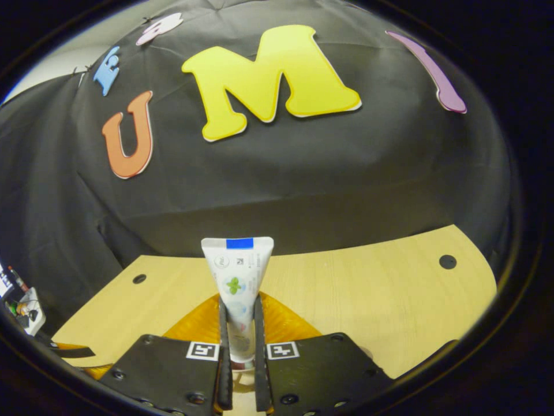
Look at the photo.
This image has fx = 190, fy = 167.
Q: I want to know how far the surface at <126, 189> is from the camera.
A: approx. 46.5 centimeters
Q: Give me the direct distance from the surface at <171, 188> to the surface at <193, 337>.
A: approx. 46.4 centimeters
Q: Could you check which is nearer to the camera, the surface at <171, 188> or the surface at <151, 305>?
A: the surface at <151, 305>
